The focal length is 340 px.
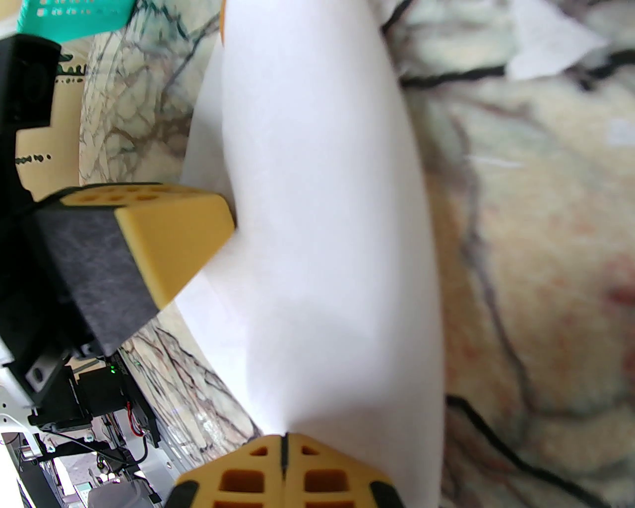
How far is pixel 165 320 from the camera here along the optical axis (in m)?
0.20

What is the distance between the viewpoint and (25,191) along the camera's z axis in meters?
0.12

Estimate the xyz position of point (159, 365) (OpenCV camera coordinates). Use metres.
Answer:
(-0.100, 0.086, 0.239)

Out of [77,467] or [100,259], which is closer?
[100,259]

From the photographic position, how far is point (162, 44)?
0.512 feet

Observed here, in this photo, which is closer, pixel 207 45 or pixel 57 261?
pixel 57 261

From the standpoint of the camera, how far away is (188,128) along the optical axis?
141 mm

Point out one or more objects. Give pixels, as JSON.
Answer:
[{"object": "small white paper scrap", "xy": [545, 44]}]

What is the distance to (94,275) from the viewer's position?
0.308 feet

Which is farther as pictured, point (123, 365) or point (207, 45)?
point (123, 365)

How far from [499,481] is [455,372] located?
3.7 cm

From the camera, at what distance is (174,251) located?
101 millimetres

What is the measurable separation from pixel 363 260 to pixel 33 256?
0.372 feet

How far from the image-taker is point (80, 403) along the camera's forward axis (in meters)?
0.32

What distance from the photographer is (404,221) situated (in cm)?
6.6

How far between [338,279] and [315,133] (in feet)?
0.11

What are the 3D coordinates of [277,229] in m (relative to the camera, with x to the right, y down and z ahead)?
(-0.003, -0.008, 0.093)

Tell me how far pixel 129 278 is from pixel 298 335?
5.5 cm
